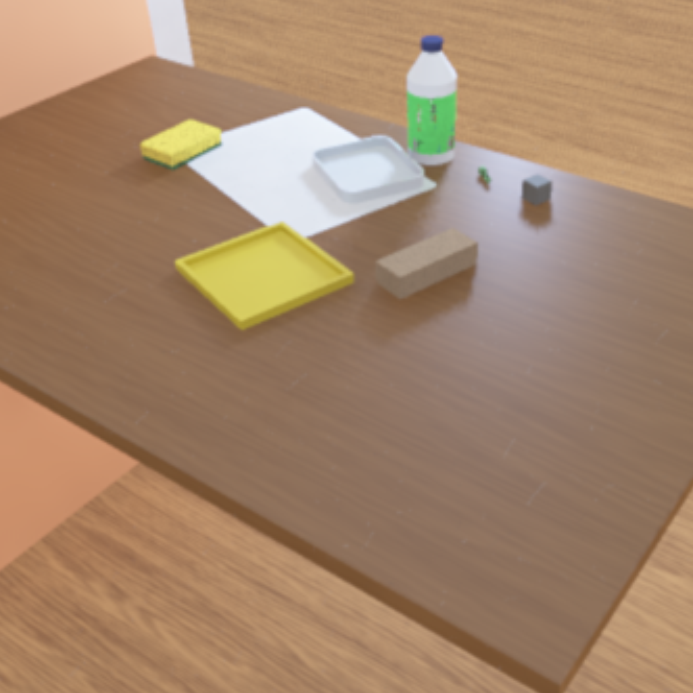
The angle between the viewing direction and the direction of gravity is 53 deg.
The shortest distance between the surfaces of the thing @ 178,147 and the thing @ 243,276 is 0.24 m.
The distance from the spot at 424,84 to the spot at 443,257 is 0.31 m.
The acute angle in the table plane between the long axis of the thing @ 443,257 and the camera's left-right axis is 36 deg.
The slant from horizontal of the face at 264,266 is 0 deg.
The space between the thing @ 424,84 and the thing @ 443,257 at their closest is 0.23 m.
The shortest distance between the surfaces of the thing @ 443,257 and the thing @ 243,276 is 0.03 m.
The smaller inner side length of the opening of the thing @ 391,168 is 0.12 m.
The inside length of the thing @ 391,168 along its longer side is 0.14 m.
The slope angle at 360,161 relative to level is 1 deg.
